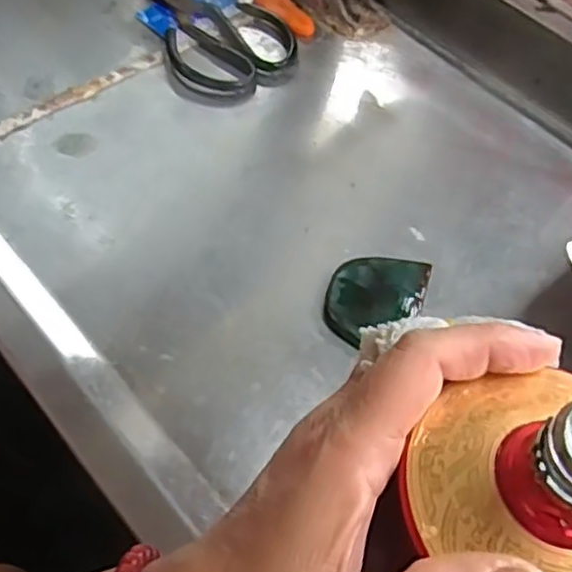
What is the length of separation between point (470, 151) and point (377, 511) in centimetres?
39.3

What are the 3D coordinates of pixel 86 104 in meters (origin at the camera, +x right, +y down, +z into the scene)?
(-0.153, -0.139, 0.529)

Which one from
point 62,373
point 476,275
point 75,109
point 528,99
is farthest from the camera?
point 528,99

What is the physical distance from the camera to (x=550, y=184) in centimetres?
51.8

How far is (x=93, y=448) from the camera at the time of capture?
37.1 cm

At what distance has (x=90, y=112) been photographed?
20.72 inches

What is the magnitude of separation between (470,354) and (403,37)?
47.6 cm

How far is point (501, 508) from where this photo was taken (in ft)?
0.616

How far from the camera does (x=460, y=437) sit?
201 mm

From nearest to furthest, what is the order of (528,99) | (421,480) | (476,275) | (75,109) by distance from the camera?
(421,480), (476,275), (75,109), (528,99)

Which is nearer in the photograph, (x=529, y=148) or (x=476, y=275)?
(x=476, y=275)

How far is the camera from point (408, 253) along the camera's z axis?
47.0 centimetres

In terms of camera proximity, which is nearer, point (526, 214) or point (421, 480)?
point (421, 480)

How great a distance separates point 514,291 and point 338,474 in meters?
0.299

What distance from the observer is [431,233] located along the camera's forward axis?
1.579 feet

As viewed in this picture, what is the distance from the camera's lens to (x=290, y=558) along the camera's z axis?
188 mm

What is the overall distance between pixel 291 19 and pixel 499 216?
252 mm

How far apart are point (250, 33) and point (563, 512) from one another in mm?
503

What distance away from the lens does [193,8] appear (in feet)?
1.980

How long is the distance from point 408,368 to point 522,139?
0.405m

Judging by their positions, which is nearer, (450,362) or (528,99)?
(450,362)

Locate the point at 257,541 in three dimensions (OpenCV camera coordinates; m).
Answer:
(-0.008, 0.072, 0.197)

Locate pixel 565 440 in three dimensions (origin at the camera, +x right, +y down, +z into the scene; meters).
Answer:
(0.068, 0.037, 0.171)
